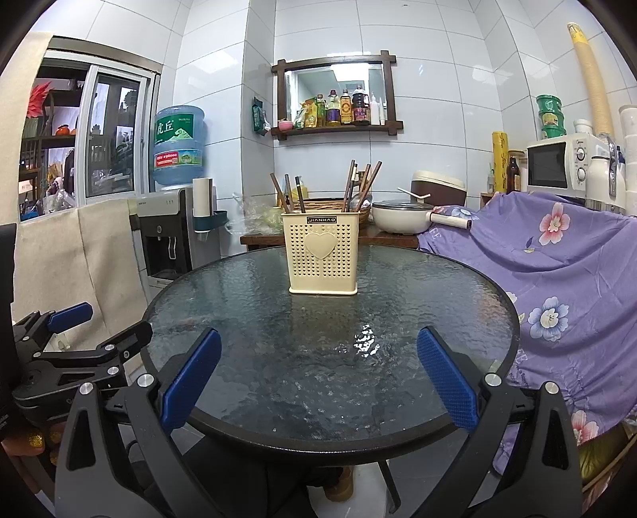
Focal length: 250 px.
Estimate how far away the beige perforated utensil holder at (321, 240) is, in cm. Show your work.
Actual span ≈ 15.9 cm
Edges: (318, 293), (321, 210)
Span in pixels = √((321 − 318)² + (293 − 210)²) = 83 px
Distance = focal length × actual span ÷ span in pixels = 250 × 15.9 ÷ 83 = 47.9 cm
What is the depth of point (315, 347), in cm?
31.1
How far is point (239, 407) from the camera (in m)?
0.206
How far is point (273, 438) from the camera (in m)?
0.168
